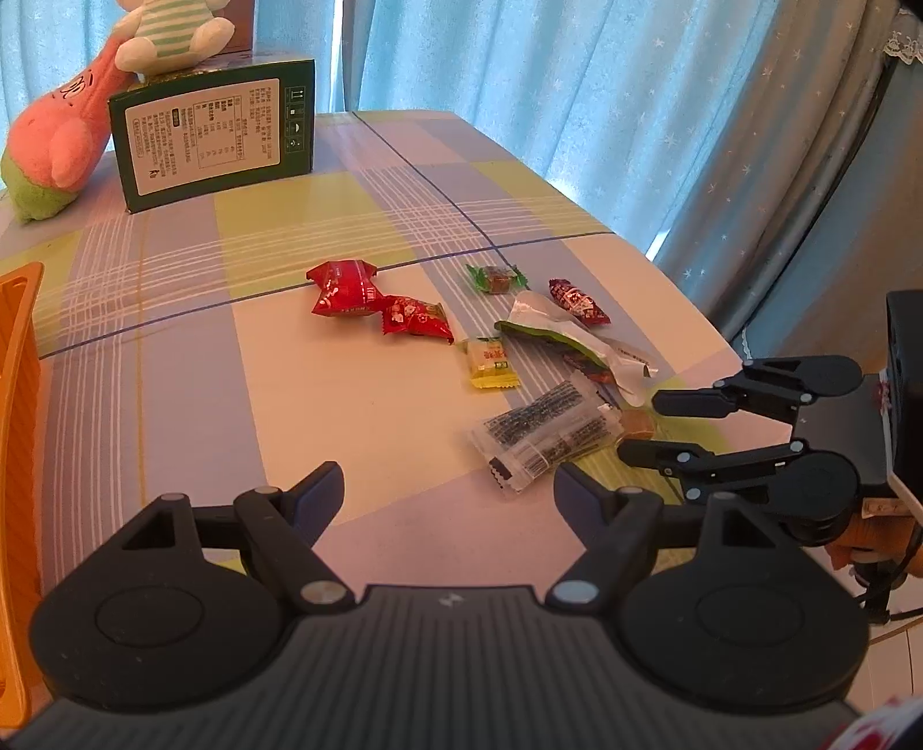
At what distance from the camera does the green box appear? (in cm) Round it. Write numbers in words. thirty-two centimetres
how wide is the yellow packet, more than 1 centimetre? yes
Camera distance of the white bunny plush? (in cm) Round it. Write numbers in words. twenty-five centimetres
